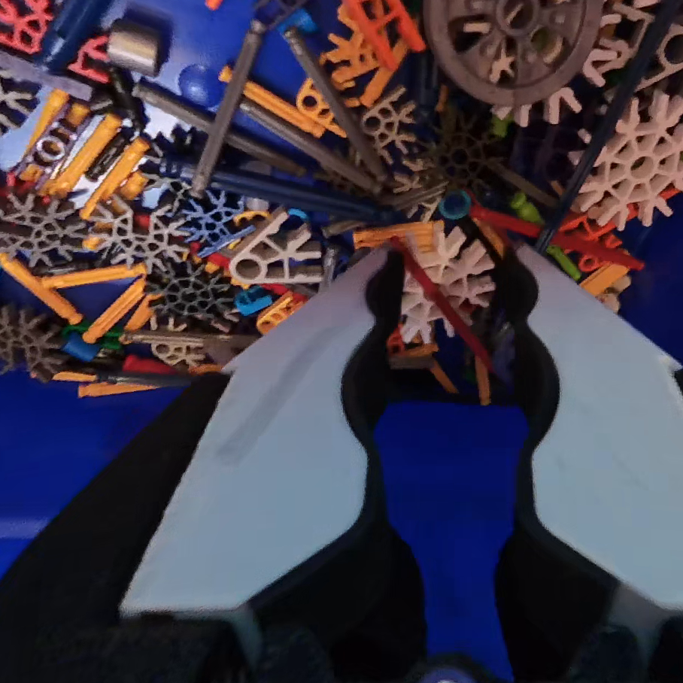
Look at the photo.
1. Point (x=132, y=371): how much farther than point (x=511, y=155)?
0.033 m
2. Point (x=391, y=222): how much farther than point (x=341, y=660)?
0.045 m
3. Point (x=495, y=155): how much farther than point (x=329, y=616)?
0.075 m
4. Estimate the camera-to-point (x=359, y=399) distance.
0.096 m
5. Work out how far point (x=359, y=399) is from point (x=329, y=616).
0.032 m
